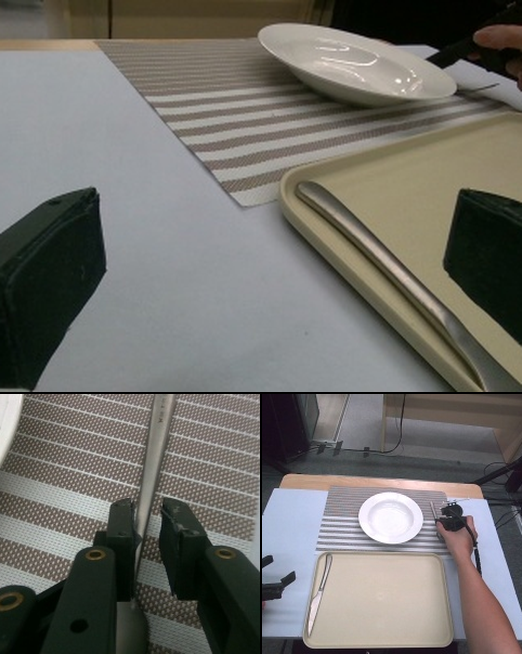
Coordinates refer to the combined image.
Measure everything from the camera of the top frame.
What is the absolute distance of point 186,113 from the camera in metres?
0.281

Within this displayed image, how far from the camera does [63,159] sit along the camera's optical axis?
0.205 m

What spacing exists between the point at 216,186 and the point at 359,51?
13.07 inches

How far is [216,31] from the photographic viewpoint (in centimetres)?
162.4

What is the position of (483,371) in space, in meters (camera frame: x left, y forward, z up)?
(-0.088, 0.146, -0.070)

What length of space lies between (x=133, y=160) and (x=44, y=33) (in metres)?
2.598

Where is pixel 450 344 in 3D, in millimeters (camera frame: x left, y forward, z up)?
(-80, 155, -63)

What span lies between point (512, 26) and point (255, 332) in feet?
1.450

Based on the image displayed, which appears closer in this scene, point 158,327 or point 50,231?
point 50,231

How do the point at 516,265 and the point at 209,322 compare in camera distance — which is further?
the point at 209,322

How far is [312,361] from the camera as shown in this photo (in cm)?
14.3

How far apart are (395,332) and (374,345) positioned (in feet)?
0.047

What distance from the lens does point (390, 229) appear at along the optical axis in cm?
21.5

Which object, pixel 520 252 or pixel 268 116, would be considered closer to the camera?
pixel 520 252

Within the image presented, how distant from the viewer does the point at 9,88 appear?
0.826ft

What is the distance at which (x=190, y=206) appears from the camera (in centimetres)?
19.8

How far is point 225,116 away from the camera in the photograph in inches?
11.43
